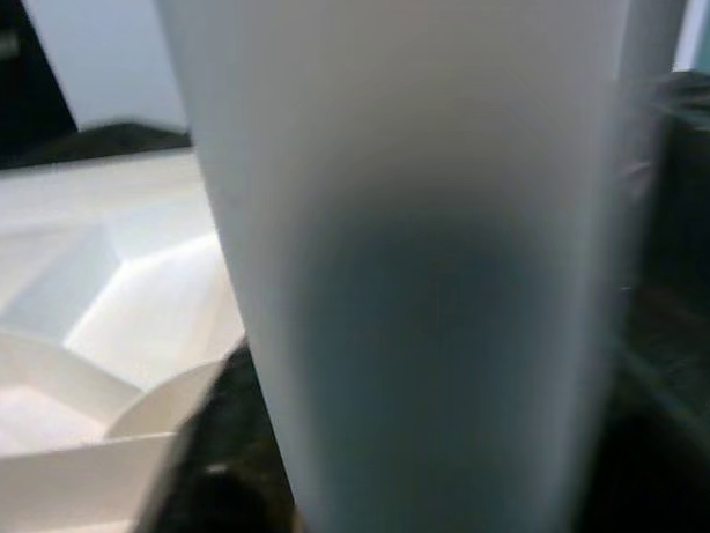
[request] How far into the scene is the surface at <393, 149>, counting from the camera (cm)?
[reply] 4.3 cm
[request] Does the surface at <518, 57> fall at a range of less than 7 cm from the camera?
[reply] yes
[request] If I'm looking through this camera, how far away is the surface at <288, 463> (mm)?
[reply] 58 mm
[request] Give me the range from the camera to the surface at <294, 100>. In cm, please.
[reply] 4.4 cm
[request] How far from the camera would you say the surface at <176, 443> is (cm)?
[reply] 6.2 cm
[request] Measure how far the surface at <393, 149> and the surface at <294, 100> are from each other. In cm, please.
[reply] 1.1 cm
